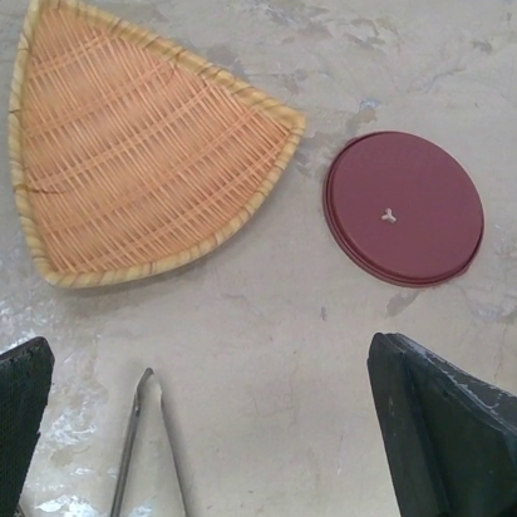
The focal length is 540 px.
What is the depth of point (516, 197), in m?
0.495
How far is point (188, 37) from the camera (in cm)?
49.3
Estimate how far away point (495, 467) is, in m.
0.083
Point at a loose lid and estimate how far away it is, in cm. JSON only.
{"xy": [403, 208], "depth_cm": 45.4}
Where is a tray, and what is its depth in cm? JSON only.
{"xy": [136, 162], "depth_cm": 43.1}
